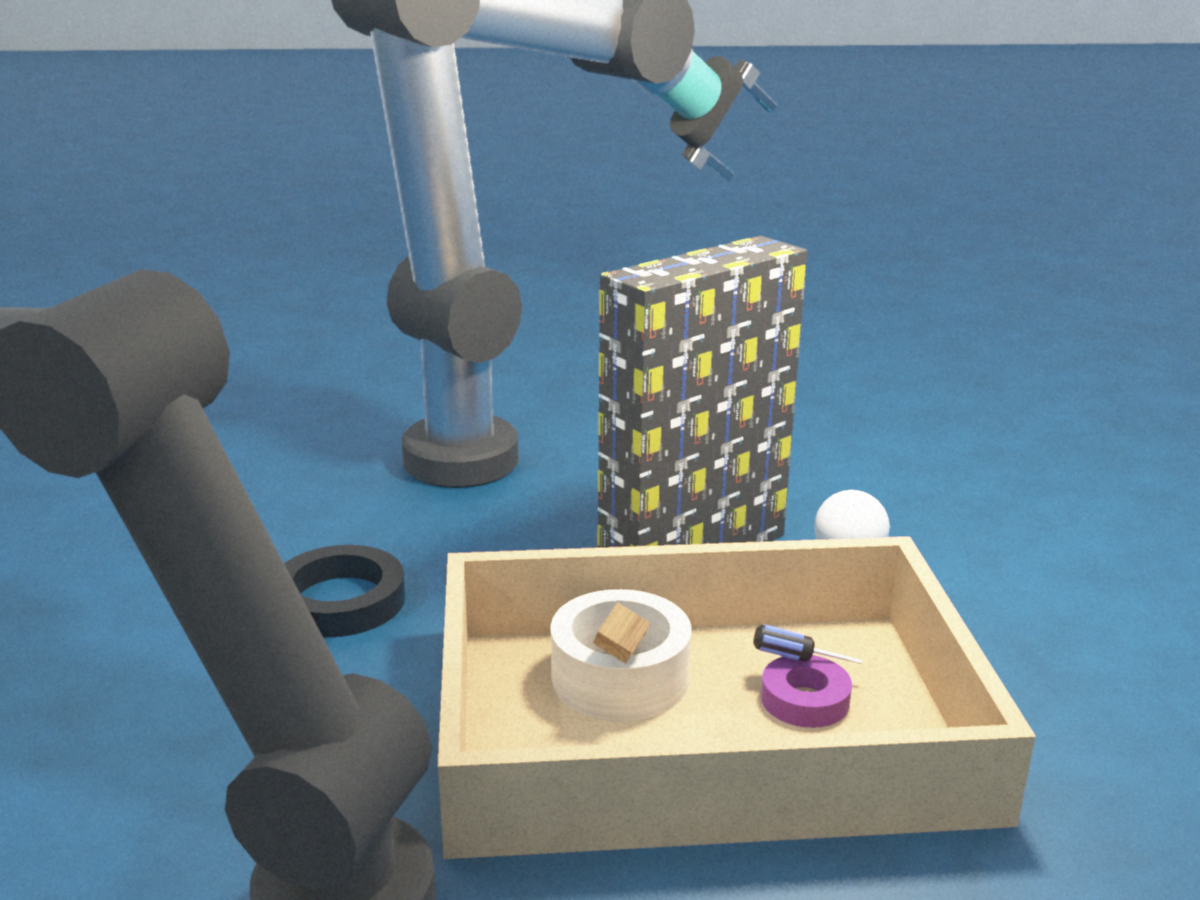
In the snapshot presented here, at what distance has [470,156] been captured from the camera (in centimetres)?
267.3

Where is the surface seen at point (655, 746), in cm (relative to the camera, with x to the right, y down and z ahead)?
(3.5, 18.7, 78.3)

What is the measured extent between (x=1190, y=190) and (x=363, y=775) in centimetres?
229.7

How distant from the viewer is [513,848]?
798 mm

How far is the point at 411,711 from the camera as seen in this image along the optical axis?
2.382ft

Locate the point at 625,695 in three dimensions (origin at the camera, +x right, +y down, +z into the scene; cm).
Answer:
(1.9, 18.0, 91.0)

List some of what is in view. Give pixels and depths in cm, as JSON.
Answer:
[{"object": "box", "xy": [698, 395], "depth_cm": 103.5}]

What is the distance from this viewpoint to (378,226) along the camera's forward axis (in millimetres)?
2160

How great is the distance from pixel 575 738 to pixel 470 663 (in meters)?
0.12

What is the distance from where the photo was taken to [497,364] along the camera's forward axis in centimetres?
157.6

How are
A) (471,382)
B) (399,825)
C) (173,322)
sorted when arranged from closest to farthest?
(173,322), (399,825), (471,382)

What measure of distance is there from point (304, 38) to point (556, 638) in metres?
3.67

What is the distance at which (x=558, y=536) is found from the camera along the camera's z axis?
117.7 cm

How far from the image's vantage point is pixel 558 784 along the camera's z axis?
778 mm

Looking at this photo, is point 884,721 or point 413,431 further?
point 413,431

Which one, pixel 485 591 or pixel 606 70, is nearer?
pixel 485 591

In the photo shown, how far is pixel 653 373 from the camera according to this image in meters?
0.99

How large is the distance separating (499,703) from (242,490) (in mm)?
341
